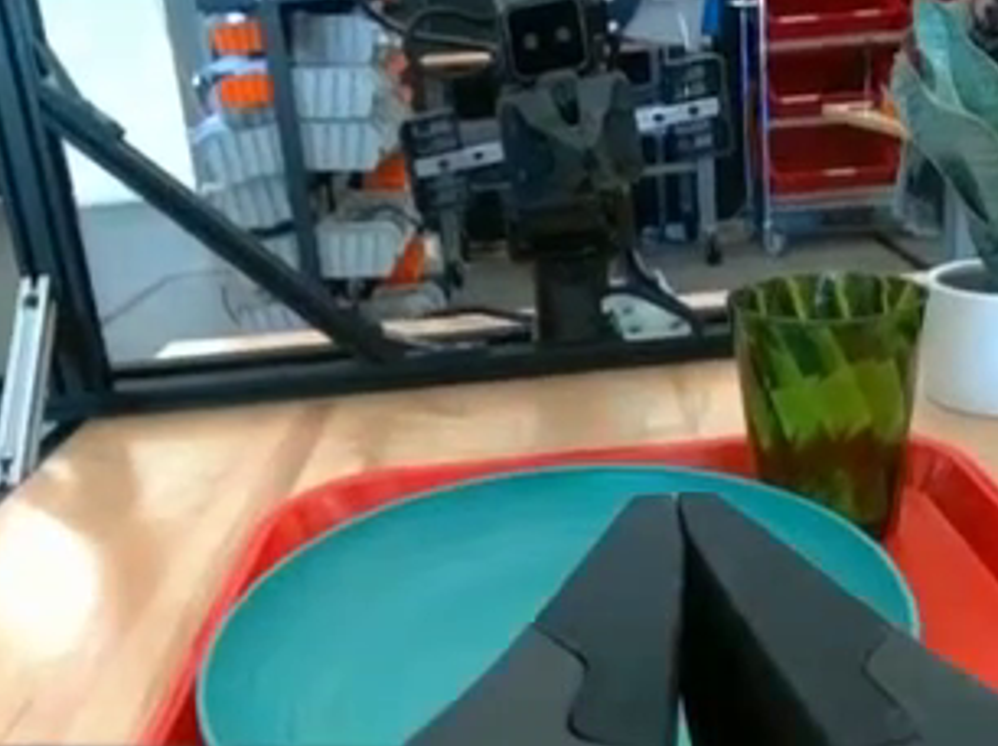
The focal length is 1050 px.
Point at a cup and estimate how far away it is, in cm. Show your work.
Location: (826, 346)
Endpoints: (741, 392), (907, 410)
Apparent size = sqrt((907 - 741)^2 + (410 - 392)^2) = 167 px
Actual size: about 7.5 cm
Depth = focal length * actual size / apparent size = 1050 * 7.5 / 167 = 47.2 cm
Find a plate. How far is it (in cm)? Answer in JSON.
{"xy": [389, 610], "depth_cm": 42.4}
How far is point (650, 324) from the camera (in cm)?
78.4
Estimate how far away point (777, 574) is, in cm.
8.3
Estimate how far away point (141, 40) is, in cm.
465.4
